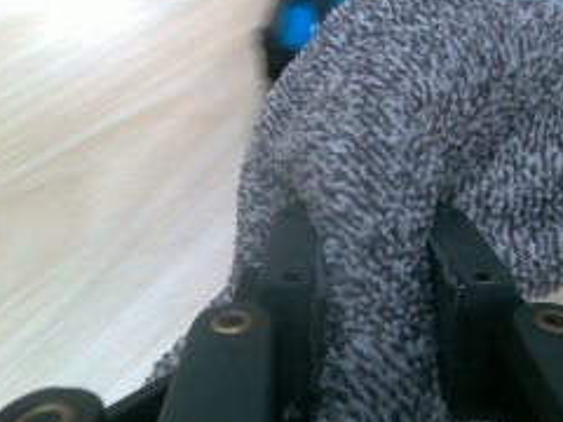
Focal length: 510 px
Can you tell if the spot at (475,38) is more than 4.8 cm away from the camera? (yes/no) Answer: yes
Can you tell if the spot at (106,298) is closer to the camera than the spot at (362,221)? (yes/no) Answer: no
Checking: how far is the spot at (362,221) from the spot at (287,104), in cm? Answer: 4.7 cm
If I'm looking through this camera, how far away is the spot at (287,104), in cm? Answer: 12.4 cm
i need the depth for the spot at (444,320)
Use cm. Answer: 7.8 cm
